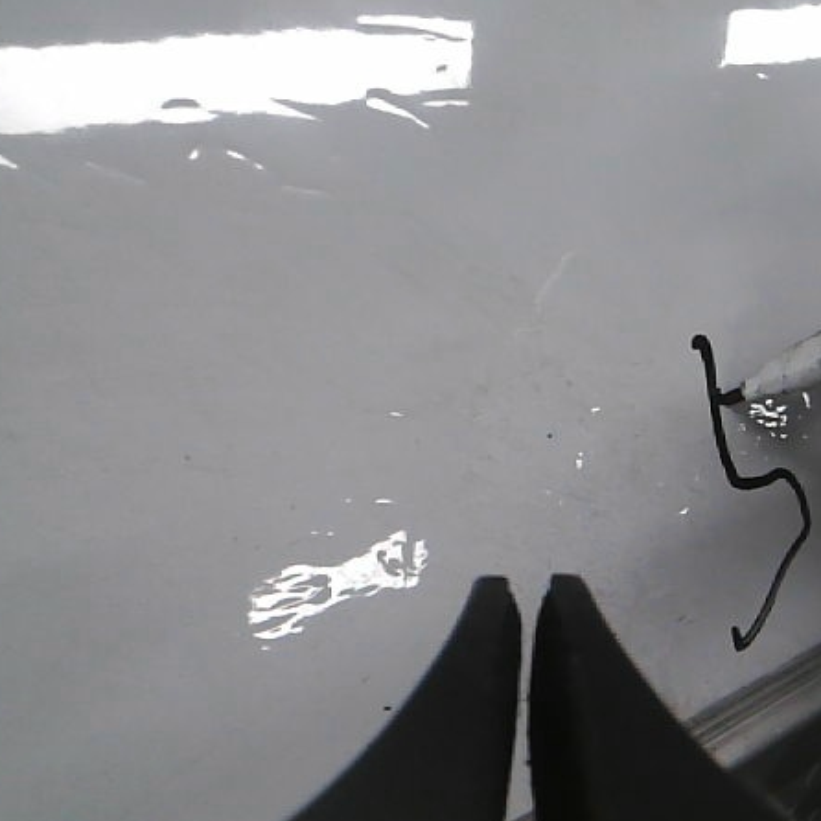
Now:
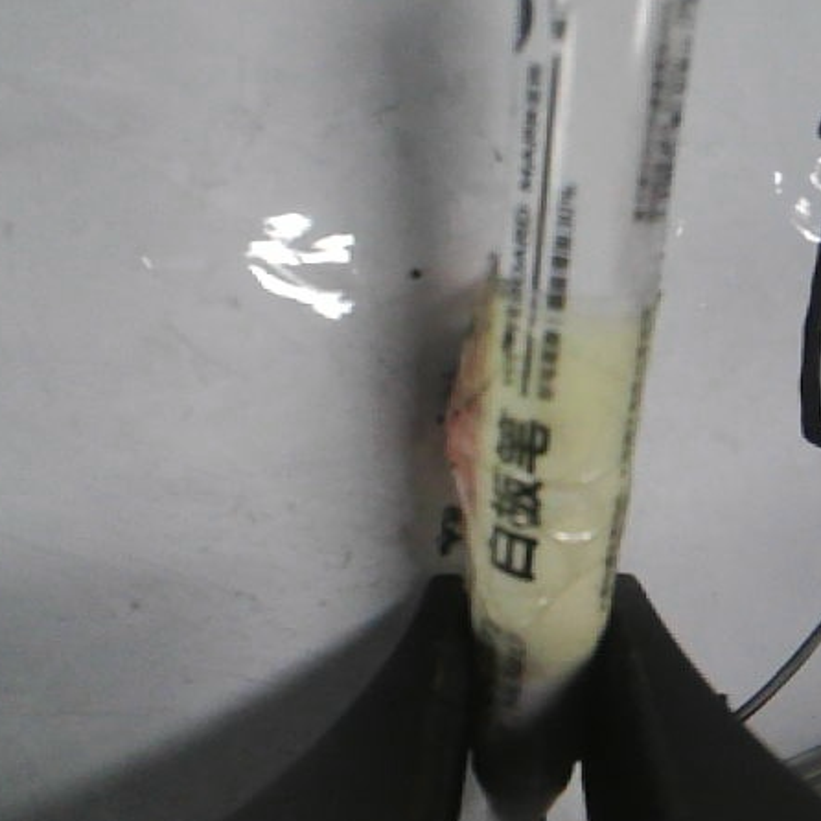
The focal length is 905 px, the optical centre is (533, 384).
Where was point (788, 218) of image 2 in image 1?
[691, 383]
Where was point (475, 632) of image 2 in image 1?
on the gripper
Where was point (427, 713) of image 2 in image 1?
on the gripper
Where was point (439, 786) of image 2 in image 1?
on the gripper
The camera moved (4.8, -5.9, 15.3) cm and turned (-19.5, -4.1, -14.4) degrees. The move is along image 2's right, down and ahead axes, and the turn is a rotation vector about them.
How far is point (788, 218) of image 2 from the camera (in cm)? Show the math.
In image 1: (691, 383)
Lens distortion: small
Without the rotation = (691, 383) rotated by (19.5, 4.1, 14.4) degrees = (804, 115)
Shift in y = 115 − 218 = -103 px
Pixels from centre = 115 − 384 = -269 px
Depth = (focal length × move down − pixels from centre × move ahead) / shift = (905 × (-5.9) − (-269) × 15.3) / (-103) = (-5339.5 − (-4115.7)) / (-103) = -1223.8 / (-103) = 11.9 cm
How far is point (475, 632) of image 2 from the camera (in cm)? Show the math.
In image 1: it moves with the camera, so can't triangulate
Depth by eye ≈ 9.2 cm
